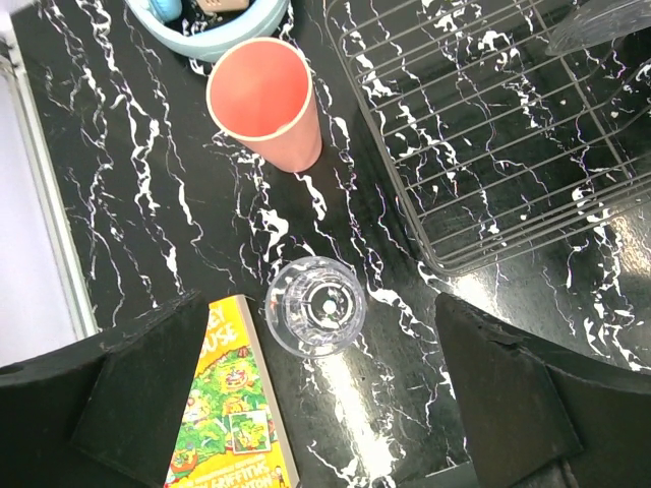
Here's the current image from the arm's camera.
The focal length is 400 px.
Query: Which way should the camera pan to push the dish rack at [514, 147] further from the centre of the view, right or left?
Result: left
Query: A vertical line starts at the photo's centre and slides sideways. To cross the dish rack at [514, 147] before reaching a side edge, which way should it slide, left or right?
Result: right
